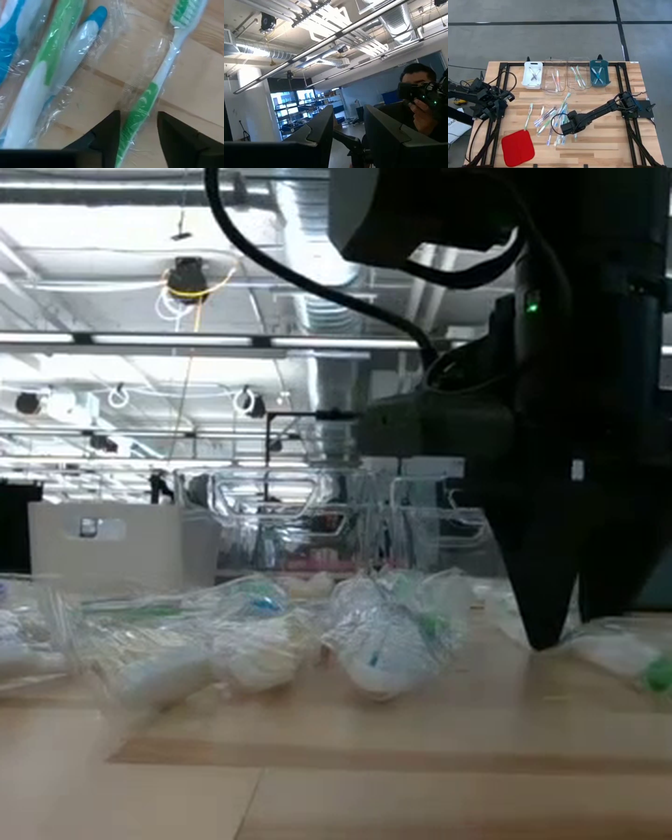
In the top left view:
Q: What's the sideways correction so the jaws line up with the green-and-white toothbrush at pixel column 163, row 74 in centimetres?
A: right 1.5 centimetres
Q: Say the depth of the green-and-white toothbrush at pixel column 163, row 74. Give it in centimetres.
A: 10.3 centimetres
